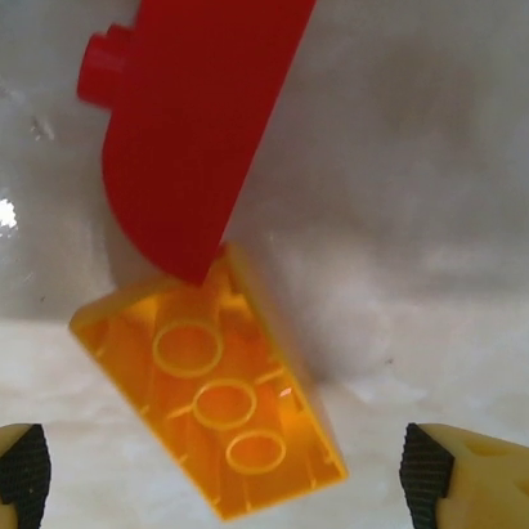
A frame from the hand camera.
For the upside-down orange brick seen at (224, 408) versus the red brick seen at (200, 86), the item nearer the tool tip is the upside-down orange brick.
